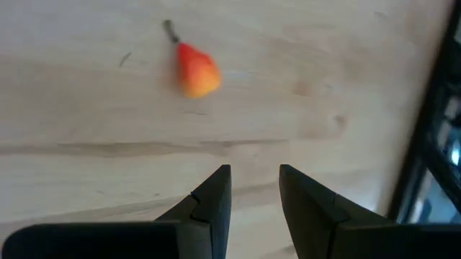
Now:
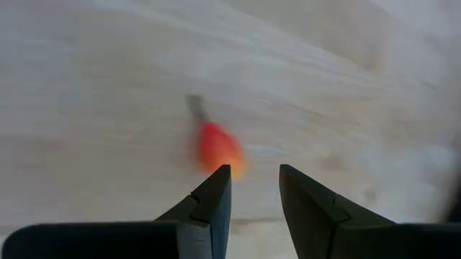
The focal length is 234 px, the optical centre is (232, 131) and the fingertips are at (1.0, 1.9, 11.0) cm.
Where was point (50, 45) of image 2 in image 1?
out of view
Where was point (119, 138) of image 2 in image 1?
[103, 63]
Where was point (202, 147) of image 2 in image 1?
[180, 70]
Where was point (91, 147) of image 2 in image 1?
[77, 72]
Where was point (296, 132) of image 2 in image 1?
[264, 57]
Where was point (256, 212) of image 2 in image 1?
[240, 135]
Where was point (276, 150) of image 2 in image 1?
[249, 75]
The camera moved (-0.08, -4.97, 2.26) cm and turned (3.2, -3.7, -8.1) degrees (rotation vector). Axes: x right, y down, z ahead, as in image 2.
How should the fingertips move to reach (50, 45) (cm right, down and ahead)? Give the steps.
Match in image 1: out of view, so can't triangulate
Estimated depth ≈ 10.4 cm
Right of the camera = (x - centre x) × depth / focal length = (50 - 232) × 10.4 / 234 = -8.1 cm
Down from the camera = (y - centre y) × depth / focal length = (45 - 131) × 10.4 / 234 = -3.8 cm
Offset = (right, down, depth) - fingertips = (-8.1, -3.8, 10.4) - (1.0, 1.9, 11.0) = (-9.1, -5.7, -0.6) cm
Is that point where the fingertips would close? no
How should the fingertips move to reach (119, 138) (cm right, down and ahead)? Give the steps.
Match in image 1: (103, 63)
Lens distortion: small
With the camera's turn undone = (103, 63) rotated by (-3.2, 3.7, 8.1) degrees = (133, 63)
Disparity in y = 63 - 138 = -75 px
Pixels from centre = 63 - 131 = -68 px
Depth = (focal length × move down - pixels from centre × move ahead) / disparity = (234 × (-4.97) - (-68) × 2.26) / (-75) = (-1162.98 - (-153.68)) / (-75) = -1009.3 / (-75) = 13.5 cm
Right of the camera = (x - centre x) × depth / focal length = (119 - 232) × 13.5 / 234 = -6.5 cm
Down from the camera = (y - centre y) × depth / focal length = (138 - 131) × 13.5 / 234 = 0.4 cm
Offset = (right, down, depth) - fingertips = (-6.5, 0.4, 13.5) - (1.0, 1.9, 11.0) = (-7.5, -1.5, 2.5) cm
Is that point where the fingertips would close? no
